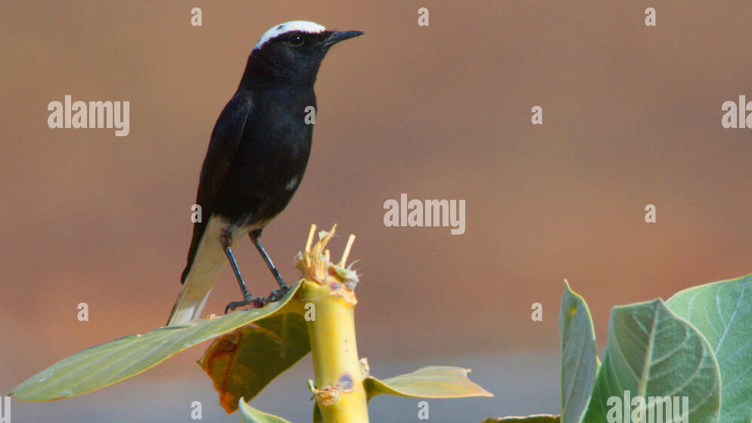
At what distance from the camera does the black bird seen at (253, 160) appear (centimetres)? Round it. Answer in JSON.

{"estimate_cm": 63}

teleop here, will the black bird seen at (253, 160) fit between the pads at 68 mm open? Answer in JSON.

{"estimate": true}

